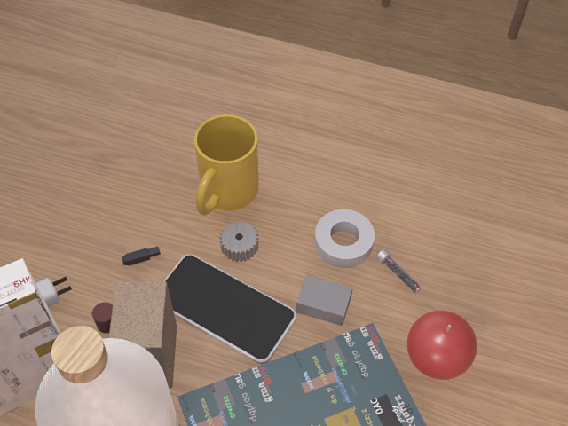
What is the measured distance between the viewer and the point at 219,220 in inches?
34.76

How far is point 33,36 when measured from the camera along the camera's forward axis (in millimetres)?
1048

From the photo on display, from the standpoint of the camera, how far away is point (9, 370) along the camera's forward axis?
2.285 feet

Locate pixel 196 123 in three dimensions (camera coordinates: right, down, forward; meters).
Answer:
(-0.108, -0.111, 0.964)

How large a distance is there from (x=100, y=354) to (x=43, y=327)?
24.0cm

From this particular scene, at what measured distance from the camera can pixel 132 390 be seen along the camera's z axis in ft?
1.612

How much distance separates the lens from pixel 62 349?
1.498 feet

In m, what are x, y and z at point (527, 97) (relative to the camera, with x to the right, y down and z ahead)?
(0.664, -0.315, 2.118)

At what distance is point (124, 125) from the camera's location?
0.961 meters

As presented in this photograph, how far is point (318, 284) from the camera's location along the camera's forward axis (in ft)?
2.662

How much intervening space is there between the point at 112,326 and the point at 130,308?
0.075 feet

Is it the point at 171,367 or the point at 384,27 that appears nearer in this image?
the point at 171,367

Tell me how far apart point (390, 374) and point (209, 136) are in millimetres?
326

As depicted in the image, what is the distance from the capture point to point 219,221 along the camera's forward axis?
2.894 ft

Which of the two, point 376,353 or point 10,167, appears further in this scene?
point 10,167

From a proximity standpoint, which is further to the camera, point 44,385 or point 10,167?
point 10,167

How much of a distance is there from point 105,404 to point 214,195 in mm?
417
